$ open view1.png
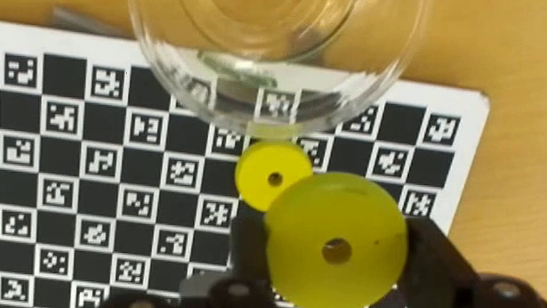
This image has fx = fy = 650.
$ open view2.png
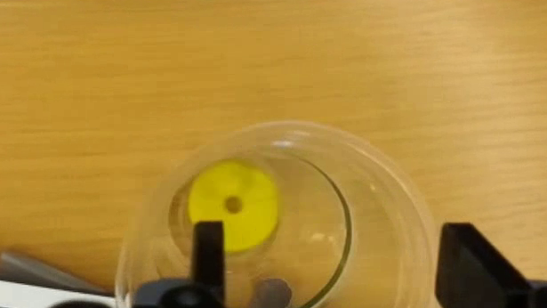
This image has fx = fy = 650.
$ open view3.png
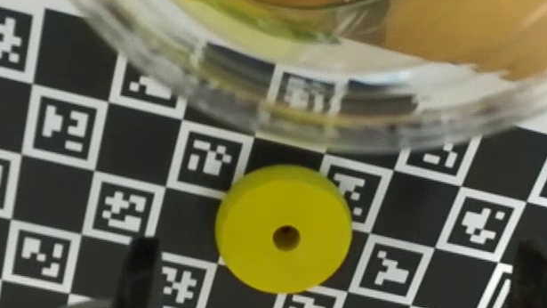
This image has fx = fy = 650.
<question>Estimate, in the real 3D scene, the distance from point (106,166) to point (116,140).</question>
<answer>0.8 cm</answer>
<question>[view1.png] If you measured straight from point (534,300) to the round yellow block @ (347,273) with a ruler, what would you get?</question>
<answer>Best guess: 4.8 cm.</answer>
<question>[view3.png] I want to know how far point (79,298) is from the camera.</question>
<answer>I'd estimate 18.7 cm.</answer>
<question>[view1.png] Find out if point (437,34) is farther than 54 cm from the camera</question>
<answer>no</answer>
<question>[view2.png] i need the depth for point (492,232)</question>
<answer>32.0 cm from the camera.</answer>
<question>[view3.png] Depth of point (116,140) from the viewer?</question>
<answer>It's about 17.2 cm away.</answer>
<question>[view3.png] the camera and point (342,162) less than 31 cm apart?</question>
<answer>yes</answer>
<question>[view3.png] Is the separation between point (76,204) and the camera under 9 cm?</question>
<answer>no</answer>
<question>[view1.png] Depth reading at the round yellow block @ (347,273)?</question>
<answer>I'd estimate 16.5 cm.</answer>
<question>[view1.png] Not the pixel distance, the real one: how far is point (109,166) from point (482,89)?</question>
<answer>~18.8 cm</answer>
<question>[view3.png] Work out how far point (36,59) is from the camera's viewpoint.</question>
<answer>16.3 cm or so.</answer>
